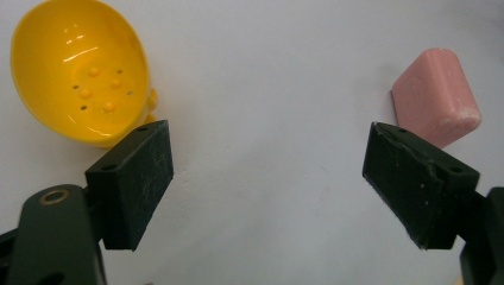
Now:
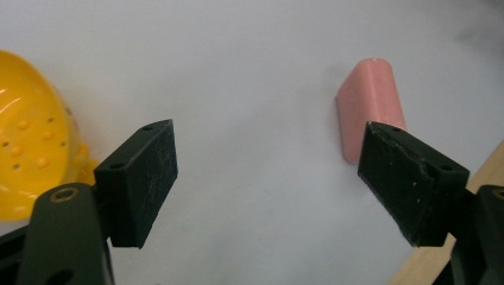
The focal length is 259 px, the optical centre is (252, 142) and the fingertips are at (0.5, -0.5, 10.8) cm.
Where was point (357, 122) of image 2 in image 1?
[422, 107]
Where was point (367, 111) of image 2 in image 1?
[437, 93]
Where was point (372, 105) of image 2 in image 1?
[442, 88]
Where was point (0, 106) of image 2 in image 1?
[75, 51]
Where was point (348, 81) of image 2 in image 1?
[409, 71]
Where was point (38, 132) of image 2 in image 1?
[107, 80]
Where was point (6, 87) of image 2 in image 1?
[85, 33]
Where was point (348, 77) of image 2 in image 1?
[409, 68]
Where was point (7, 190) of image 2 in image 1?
[75, 123]
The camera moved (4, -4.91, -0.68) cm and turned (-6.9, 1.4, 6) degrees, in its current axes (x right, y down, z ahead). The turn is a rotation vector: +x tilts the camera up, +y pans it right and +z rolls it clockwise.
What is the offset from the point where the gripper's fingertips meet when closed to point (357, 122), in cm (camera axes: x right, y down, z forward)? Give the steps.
In image 1: (422, 107)
Lens distortion: small
Without the rotation = (422, 107) rotated by (6.9, -1.4, -6) degrees = (411, 58)
Parallax in y = 58 - 122 = -64 px
Pixels from centre = 58 - 142 = -84 px
Depth = (focal length · move down - pixels from centre · move ahead) / parallax = (259 · (-4.91) - (-84) · (-0.68)) / (-64) = (-1271.69 - 57.12) / (-64) = -1328.81 / (-64) = 20.8 cm
Right of the camera = (x - centre x) · depth / focal length = (357 - 252) · 20.8 / 259 = 8.4 cm
Down from the camera = (y - centre y) · depth / focal length = (122 - 142) · 20.8 / 259 = -1.6 cm
Offset = (right, down, depth) - fingertips = (8.4, -1.6, 20.8) - (0.5, -0.5, 10.8) = (7.9, -1.1, 10.0) cm
Is that point where the fingertips would close? no
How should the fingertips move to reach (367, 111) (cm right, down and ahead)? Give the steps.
In image 1: (437, 93)
Lens distortion: small
Without the rotation = (437, 93) rotated by (6.9, -1.4, -6) degrees = (426, 42)
Parallax in y = 42 - 111 = -69 px
Pixels from centre = 42 - 142 = -100 px
Depth = (focal length · move down - pixels from centre · move ahead) / parallax = (259 · (-4.91) - (-100) · (-0.68)) / (-69) = (-1271.69 - 68) / (-69) = -1339.69 / (-69) = 19.4 cm
Right of the camera = (x - centre x) · depth / focal length = (367 - 252) · 19.4 / 259 = 8.6 cm
Down from the camera = (y - centre y) · depth / focal length = (111 - 142) · 19.4 / 259 = -2.3 cm
Offset = (right, down, depth) - fingertips = (8.6, -2.3, 19.4) - (0.5, -0.5, 10.8) = (8.1, -1.8, 8.6) cm
Is that point where the fingertips would close? no
